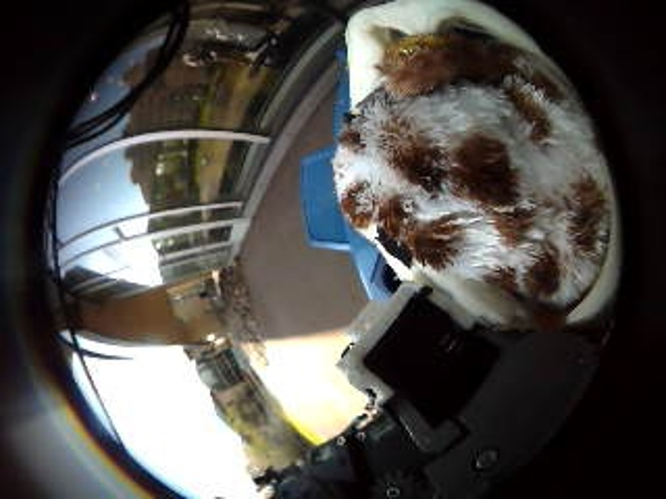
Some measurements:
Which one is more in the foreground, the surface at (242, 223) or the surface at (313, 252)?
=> surface at (313, 252)
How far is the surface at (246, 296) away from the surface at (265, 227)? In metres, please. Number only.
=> 2.6
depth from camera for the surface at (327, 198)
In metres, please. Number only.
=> 0.7
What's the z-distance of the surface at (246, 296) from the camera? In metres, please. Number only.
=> 3.8
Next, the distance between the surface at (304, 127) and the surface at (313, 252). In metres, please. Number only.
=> 1.2
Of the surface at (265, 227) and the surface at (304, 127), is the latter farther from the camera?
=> No.
